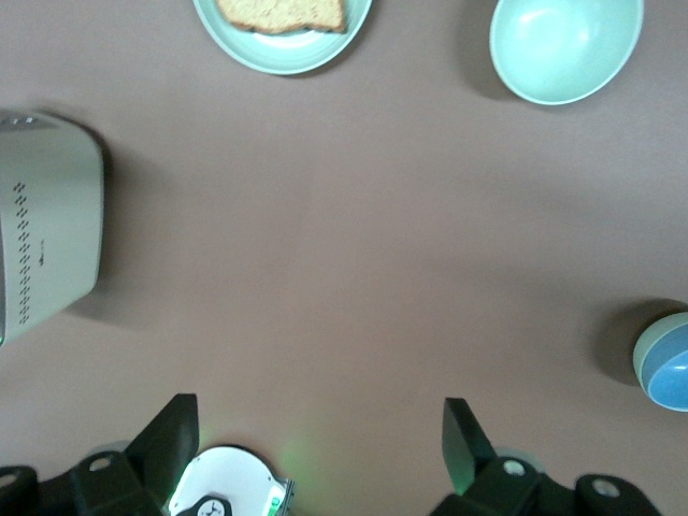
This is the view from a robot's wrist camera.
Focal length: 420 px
The axial distance from the jaws to the plate at 299,51 is thirty-three centimetres.
For alignment with the plate at 299,51, the direction of travel is left.
In the gripper's frame, the plate at 299,51 sits relative to its pointing line, up or down, at twenty-seven centimetres up.
